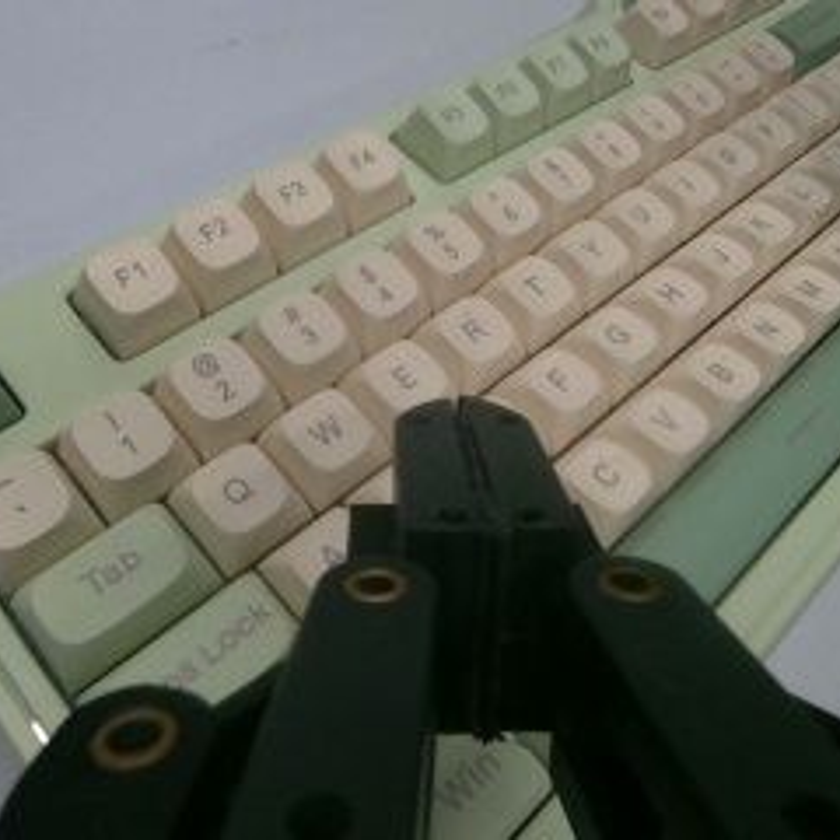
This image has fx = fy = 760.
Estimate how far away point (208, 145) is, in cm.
22.2
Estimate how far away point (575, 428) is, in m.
0.144
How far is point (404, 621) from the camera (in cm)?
6.6
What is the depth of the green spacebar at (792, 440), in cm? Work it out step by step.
Real span: about 1.7 cm
Edges: (759, 407), (823, 471)
Span in the image = sqrt((823 - 759)^2 + (471 - 407)^2) = 91 px
Depth = focal length * real span / span in the image = 760 * 1.7 / 91 = 14.2 cm
